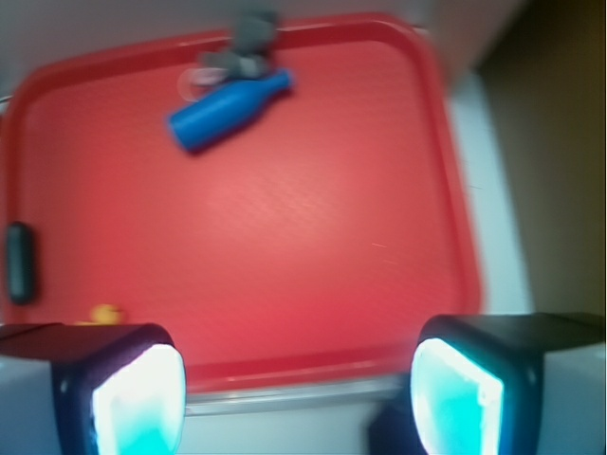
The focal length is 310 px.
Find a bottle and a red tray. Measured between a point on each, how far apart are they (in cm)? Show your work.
Bottle: pixel (229, 108), depth ≈ 27.2 cm
Red tray: pixel (294, 251), depth ≈ 27.8 cm
Difference in the image plane ≈ 13.8 cm
Depth difference = 27.8 - 27.2 = 0.6 cm
Distance = sqrt(difference in the image plane^2 + depth difference^2) = sqrt(13.8^2 + 0.6^2) = 13.8 cm
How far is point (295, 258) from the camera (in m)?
0.28
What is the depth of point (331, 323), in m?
0.27
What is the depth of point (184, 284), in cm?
27.6
